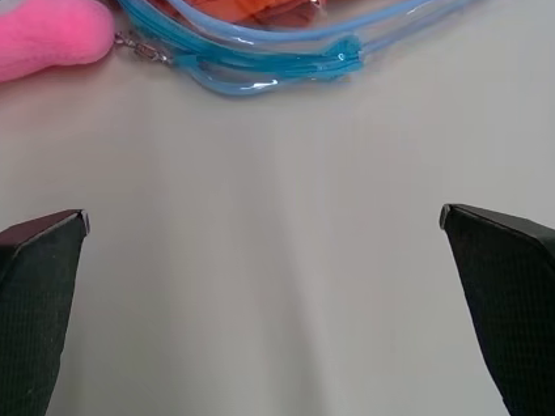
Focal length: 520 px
Could you tell me how far apart the point at (275, 28) and the point at (54, 249) really are? Answer in cm. Answer: Roughly 17.2 centimeters.
Could you tell me how far apart the point at (72, 281) and the point at (208, 352) really are? Answer in cm. Answer: Roughly 9.2 centimeters.
Could you tell me how far apart the point at (237, 313) and the point at (115, 156) really are? Answer in cm. Answer: Roughly 8.2 centimeters.
Along the viewing direction, how far away is the point at (237, 313)? Answer in cm. Answer: Roughly 18.3 centimeters.
Tell me how far into the scene the point at (54, 249) sits, measured from the camera. Answer in cm. Answer: Roughly 8.3 centimeters.
Let me know the depth of the point at (115, 156). Answer in cm. Answer: Roughly 20.8 centimeters.
